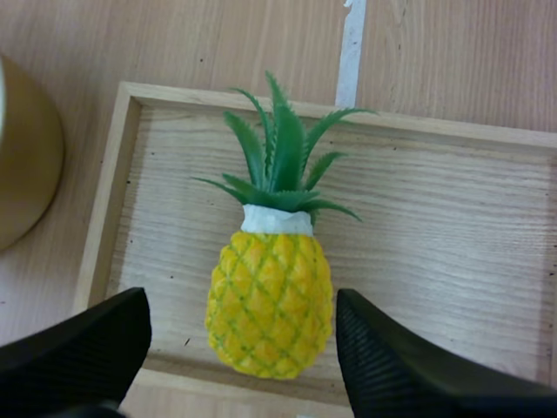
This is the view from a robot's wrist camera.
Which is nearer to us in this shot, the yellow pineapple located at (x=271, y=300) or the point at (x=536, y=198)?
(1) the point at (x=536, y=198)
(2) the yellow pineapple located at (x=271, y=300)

(2)

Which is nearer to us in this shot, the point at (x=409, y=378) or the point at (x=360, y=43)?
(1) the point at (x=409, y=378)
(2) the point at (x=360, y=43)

(1)

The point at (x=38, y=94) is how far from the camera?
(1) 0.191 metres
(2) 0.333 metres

(1)

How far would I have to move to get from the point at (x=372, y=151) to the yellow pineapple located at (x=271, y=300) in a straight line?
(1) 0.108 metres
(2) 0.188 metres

(1)

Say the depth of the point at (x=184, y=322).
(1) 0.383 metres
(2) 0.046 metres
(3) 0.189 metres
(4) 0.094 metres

(3)

